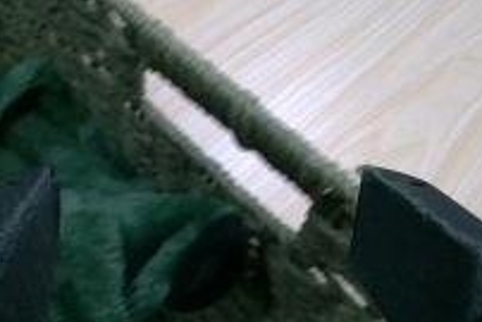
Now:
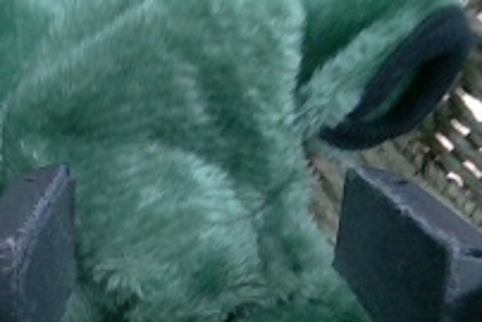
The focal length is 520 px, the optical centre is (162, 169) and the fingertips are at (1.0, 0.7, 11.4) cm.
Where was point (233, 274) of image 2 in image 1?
out of view
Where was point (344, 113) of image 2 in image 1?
[162, 297]
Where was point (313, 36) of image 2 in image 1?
[132, 249]
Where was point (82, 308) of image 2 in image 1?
out of view
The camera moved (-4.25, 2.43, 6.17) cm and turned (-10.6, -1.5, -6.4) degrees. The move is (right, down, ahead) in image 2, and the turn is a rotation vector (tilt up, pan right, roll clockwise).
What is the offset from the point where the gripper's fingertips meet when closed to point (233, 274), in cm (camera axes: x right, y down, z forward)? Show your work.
Same point in image 1: out of view, so can't triangulate
Depth by eye ≈ 11.0 cm
Right of the camera = (x − centre x) × depth / focal length = (233 − 162) × 11.0 / 520 = 1.5 cm
Down from the camera = (y − centre y) × depth / focal length = (274 − 169) × 11.0 / 520 = 2.2 cm
Offset = (right, down, depth) − fingertips = (1.5, 2.2, 11.0) − (1.0, 0.7, 11.4) = (0.5, 1.5, -0.4) cm
If I closed now, would that point be between the fingertips? maybe
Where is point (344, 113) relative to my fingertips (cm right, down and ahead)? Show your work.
Same point in image 1: (162, 297)
Lens distortion: small
Corrected for the turn = (162, 297) rotated by (10.6, 1.5, 6.4) degrees = (167, 199)
Shift in x = 167 − 344 = -177 px
Pixels from centre = 167 − 162 = 5 px
Depth = (focal length × move right − pixels from centre × move ahead) / shift = (520 × (-4.25) − 5 × 6.17) / (-177) = (-2210 − 30.85) / (-177) = -2240.85 / (-177) = 12.7 cm
Right of the camera = (x − centre x) × depth / focal length = (344 − 162) × 12.7 / 520 = 4.4 cm
Down from the camera = (y − centre y) × depth / focal length = (113 − 169) × 12.7 / 520 = -1.4 cm
Offset = (right, down, depth) − fingertips = (4.4, -1.4, 12.7) − (1.0, 0.7, 11.4) = (3.4, -2.1, 1.3) cm
If I closed now, would that point be between the fingertips? no
